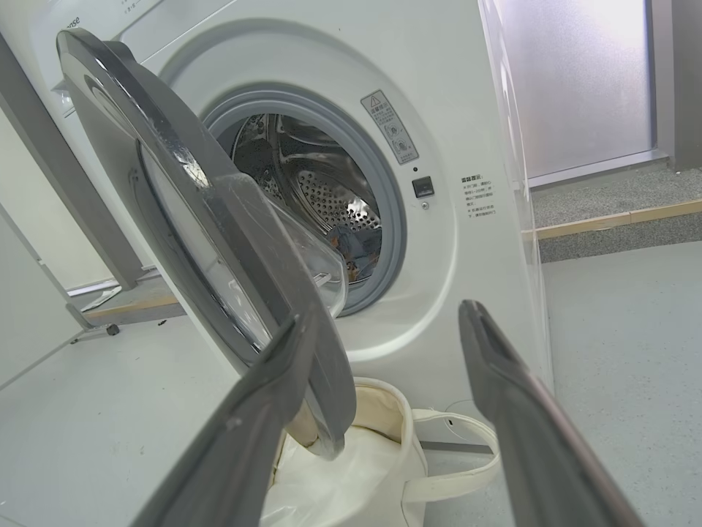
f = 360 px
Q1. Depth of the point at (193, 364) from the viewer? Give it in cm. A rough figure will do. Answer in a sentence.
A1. From the lens, the point at (193, 364) is about 135 centimetres away.

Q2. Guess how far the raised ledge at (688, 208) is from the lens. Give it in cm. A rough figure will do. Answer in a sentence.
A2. From where the picture was taken, the raised ledge at (688, 208) is about 83 centimetres away.

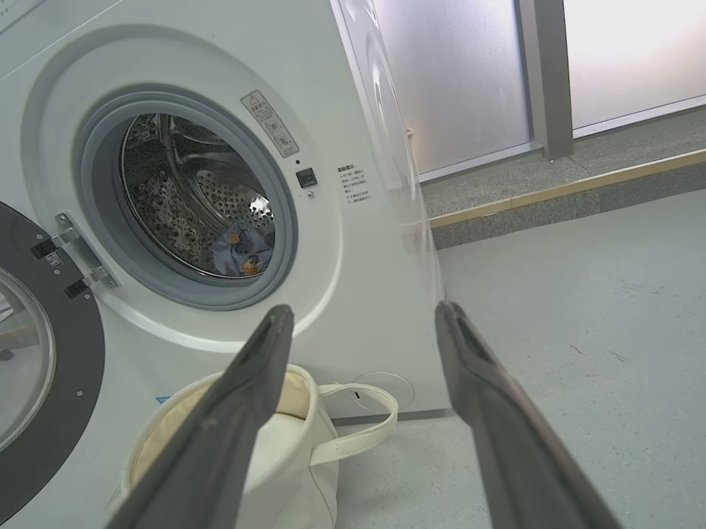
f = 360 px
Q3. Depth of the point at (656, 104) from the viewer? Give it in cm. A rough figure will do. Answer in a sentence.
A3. From the lens, the point at (656, 104) is about 112 centimetres away.

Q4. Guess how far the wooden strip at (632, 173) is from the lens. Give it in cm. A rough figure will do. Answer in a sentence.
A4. From where the picture was taken, the wooden strip at (632, 173) is about 98 centimetres away.

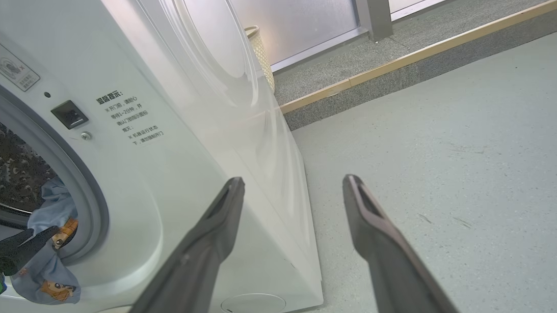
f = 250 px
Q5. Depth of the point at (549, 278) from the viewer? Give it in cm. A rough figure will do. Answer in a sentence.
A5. From the lens, the point at (549, 278) is about 35 centimetres away.

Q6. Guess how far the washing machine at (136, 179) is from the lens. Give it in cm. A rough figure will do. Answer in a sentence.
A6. From where the picture was taken, the washing machine at (136, 179) is about 27 centimetres away.

